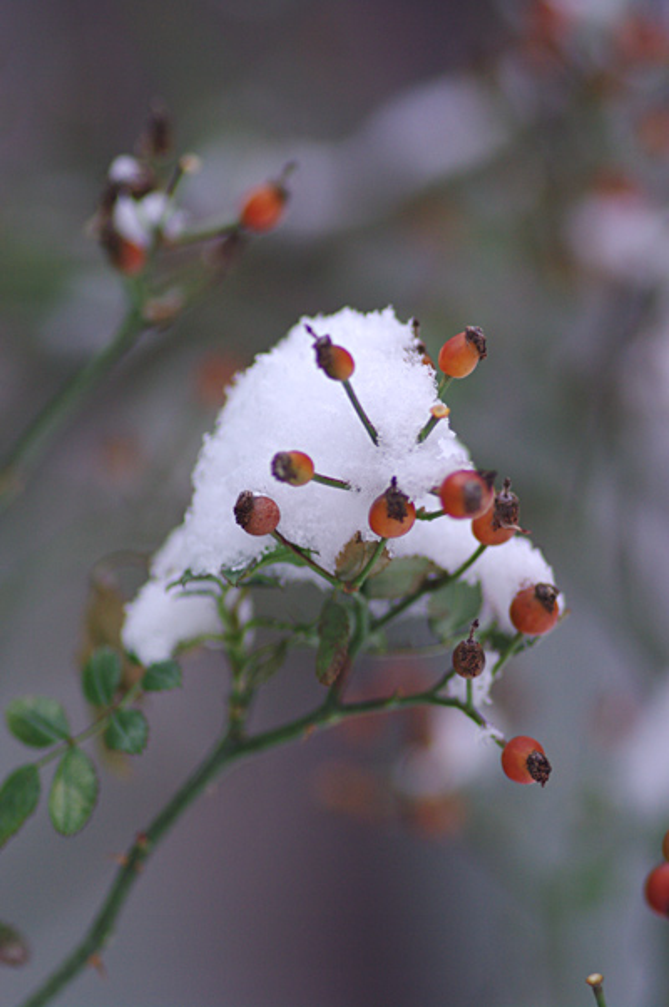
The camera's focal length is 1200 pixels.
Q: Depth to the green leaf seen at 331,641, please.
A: approx. 8.9 inches
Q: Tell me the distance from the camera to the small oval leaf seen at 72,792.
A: approx. 9.5 inches
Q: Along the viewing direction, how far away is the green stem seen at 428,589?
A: approx. 9.5 inches
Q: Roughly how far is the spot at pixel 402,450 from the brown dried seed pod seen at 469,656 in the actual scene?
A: approx. 1.6 inches
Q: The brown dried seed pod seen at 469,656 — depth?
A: approx. 8.7 inches
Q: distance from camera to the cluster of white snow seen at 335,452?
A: approx. 8.9 inches
